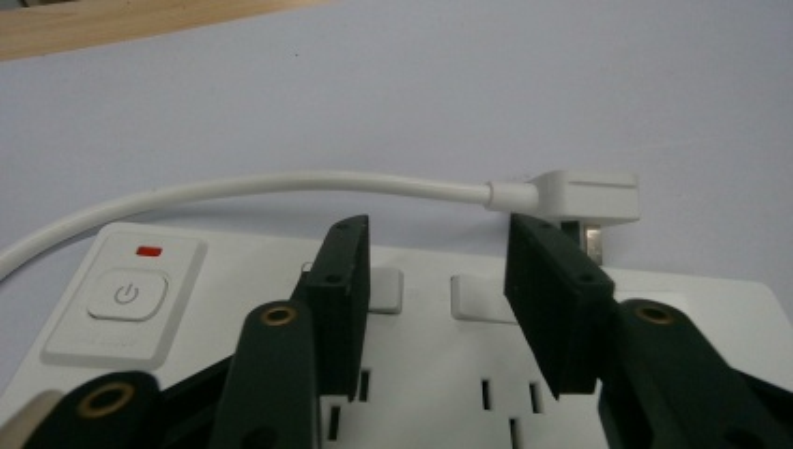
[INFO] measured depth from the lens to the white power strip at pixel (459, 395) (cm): 10.2
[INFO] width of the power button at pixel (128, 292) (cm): 1.8
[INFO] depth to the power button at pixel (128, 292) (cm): 10.7
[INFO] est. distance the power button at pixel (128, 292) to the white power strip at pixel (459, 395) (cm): 9.0
